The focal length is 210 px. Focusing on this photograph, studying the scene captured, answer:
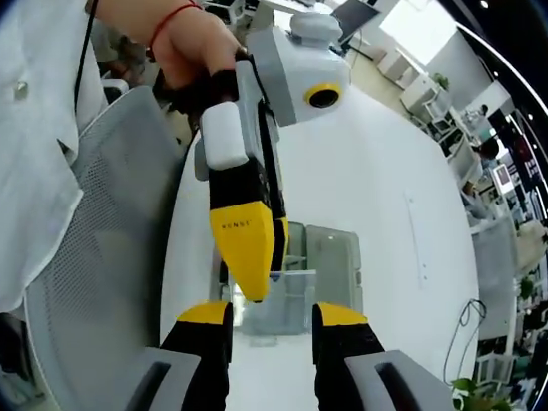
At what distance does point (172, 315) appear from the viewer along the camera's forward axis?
0.232 meters

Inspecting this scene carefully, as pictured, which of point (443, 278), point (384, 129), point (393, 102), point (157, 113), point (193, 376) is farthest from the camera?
point (393, 102)

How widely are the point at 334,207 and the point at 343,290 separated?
163mm

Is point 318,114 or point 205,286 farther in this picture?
point 205,286

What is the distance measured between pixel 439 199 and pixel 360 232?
51.7 cm

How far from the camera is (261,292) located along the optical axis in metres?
0.107

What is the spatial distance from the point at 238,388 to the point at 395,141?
818 millimetres

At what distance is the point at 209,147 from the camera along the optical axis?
0.099 m

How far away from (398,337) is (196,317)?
45.8 cm

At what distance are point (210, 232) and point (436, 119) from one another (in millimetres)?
3569

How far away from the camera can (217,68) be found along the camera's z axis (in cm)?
10.5

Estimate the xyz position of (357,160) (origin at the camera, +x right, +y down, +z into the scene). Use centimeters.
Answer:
(21.2, -11.6, 49.9)

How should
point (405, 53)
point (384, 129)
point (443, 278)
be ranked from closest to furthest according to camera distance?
point (443, 278)
point (384, 129)
point (405, 53)

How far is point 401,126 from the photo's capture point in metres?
0.739

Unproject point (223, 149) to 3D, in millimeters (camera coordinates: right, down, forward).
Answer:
(-25, -28, 99)

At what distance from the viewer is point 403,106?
299.4 cm

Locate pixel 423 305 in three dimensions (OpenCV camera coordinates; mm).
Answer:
(381, 252, 392)

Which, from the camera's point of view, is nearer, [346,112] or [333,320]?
[333,320]

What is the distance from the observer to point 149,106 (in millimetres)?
222

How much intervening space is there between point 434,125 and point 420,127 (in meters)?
0.376

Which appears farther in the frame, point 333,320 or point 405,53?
point 405,53

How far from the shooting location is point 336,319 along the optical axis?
84 millimetres

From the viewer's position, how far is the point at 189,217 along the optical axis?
0.978ft
